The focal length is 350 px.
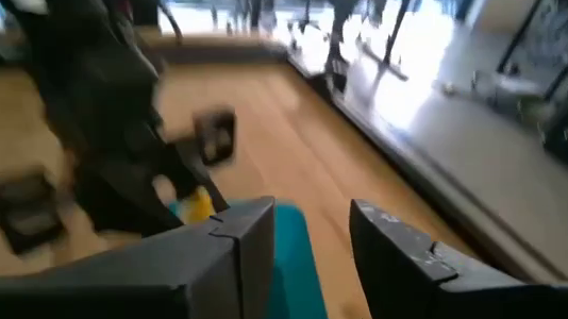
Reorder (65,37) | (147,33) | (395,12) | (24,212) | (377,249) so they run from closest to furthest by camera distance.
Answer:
(377,249)
(24,212)
(65,37)
(147,33)
(395,12)

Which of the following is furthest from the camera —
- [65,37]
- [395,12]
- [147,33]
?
[395,12]

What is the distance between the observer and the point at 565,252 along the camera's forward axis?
169.6 cm

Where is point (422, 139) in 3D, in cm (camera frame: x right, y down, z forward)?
(93.6, -13.4, 232.3)

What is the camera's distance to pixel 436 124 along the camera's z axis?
2528mm

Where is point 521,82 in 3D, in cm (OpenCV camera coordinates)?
(210.0, -68.2, 300.7)

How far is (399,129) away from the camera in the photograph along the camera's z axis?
238.3cm

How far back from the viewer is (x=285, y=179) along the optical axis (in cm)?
43.8

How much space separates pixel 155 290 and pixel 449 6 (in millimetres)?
5141

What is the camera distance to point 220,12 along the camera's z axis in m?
3.232

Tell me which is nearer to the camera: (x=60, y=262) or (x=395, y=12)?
(x=60, y=262)

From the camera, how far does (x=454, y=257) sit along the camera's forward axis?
6.7 cm

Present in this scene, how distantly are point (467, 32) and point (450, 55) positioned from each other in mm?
1060

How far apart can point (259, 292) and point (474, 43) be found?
492.2cm

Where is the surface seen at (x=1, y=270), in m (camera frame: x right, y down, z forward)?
(-0.234, 0.092, 0.285)

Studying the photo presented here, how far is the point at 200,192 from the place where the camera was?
245 millimetres

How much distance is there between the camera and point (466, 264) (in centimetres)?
6.5

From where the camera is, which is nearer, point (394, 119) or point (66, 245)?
point (66, 245)

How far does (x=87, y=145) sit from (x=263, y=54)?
530 millimetres

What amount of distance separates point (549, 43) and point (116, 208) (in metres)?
3.705

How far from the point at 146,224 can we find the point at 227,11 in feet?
11.058

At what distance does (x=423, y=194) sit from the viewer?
1.470 ft

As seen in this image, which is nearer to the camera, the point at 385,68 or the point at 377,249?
the point at 377,249
